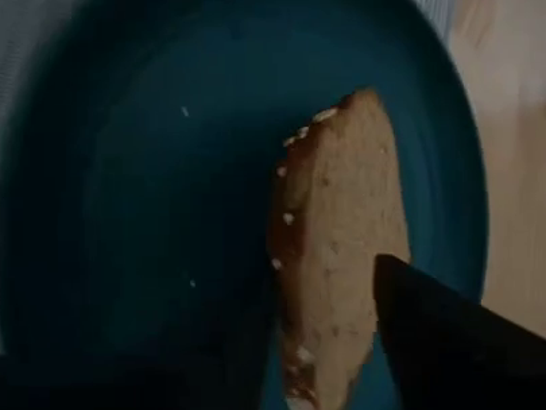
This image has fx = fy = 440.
Between the point at (23, 236) and the point at (422, 248), what's closest to the camera? point at (23, 236)
Could you work out the distance between the point at (418, 185) and the point at (335, 84) (centimetres)? Leave out the unit. 6.9
How far back from the lens is the point at (317, 10) (centimetres)? Leave out the unit. 17.7
